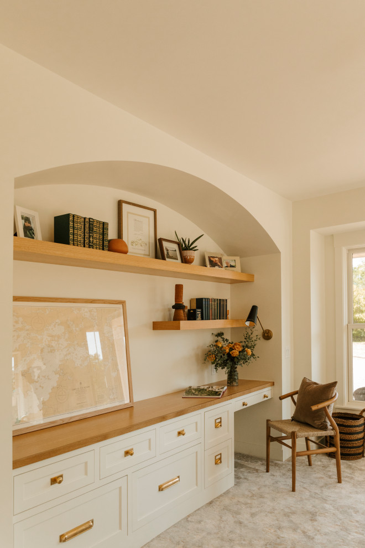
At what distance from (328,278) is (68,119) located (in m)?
3.46

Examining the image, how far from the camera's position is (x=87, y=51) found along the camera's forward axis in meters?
1.99

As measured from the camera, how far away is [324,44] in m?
1.93

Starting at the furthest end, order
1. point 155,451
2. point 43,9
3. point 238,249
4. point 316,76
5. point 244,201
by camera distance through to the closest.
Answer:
point 238,249 > point 244,201 > point 155,451 > point 316,76 > point 43,9

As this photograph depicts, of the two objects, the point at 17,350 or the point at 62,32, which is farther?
the point at 17,350

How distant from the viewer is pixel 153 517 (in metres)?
2.58

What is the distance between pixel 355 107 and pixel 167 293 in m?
2.03

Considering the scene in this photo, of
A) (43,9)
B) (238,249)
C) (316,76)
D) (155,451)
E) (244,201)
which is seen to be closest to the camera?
(43,9)

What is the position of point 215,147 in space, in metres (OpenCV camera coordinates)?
(0.26, -0.97, 3.14)

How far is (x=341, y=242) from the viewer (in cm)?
454

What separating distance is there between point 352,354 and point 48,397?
3389 millimetres

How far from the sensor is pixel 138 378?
3240mm

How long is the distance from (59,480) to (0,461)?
1.14 ft

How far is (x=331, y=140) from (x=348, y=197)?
1.29 metres

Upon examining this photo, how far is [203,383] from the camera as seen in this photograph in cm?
400

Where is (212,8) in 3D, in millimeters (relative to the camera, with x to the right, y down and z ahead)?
(124, -1114, 1710)

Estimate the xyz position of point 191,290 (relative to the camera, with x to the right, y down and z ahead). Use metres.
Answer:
(0.08, 0.16, 3.92)

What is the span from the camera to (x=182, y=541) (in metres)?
2.56

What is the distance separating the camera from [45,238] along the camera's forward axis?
2.63m

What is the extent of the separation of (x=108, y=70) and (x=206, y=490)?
2909 mm

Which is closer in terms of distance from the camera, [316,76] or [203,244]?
[316,76]

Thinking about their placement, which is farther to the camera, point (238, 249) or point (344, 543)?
point (238, 249)

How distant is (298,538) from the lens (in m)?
2.61
